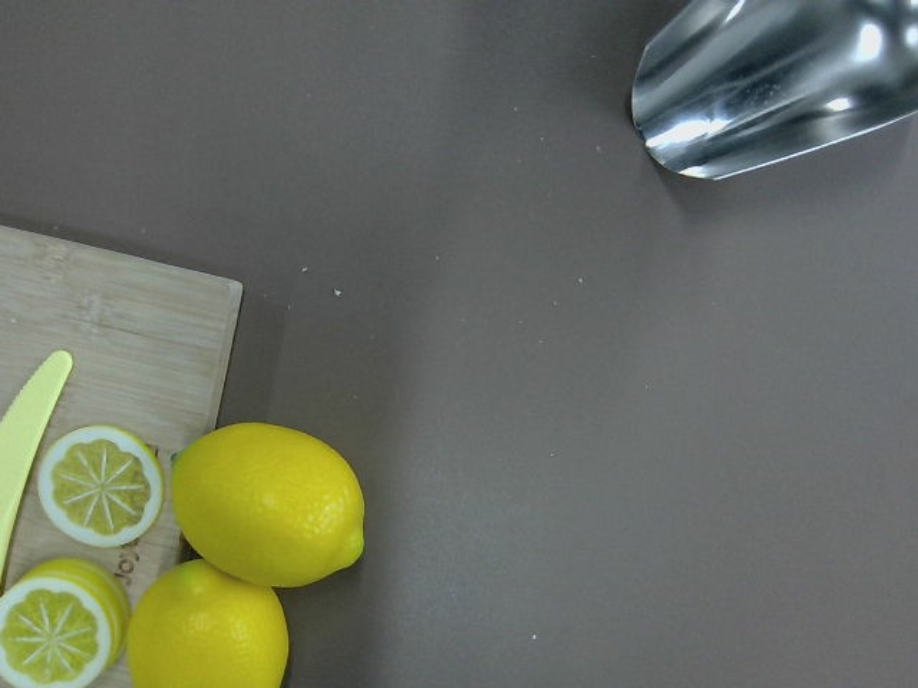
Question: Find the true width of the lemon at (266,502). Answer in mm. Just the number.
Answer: 81

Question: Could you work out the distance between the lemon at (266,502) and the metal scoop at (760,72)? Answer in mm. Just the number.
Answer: 281

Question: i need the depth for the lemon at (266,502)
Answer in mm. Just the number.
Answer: 270

